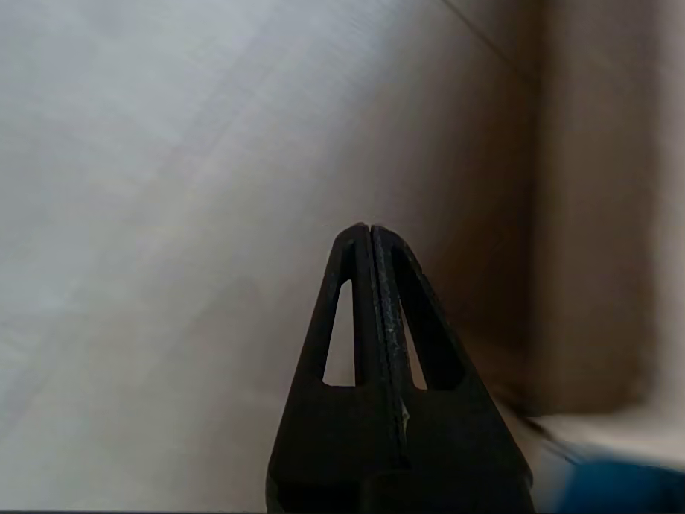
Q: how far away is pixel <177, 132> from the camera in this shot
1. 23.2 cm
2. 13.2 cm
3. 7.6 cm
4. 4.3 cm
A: 1
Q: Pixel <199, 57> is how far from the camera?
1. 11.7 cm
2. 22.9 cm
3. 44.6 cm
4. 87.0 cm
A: 2
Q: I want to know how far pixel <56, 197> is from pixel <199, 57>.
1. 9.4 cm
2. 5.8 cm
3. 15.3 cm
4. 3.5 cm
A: 1
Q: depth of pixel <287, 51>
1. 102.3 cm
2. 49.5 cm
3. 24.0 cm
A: 3
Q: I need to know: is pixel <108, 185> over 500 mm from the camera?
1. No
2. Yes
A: 1
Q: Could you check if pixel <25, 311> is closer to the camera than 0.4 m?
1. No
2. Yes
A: 2
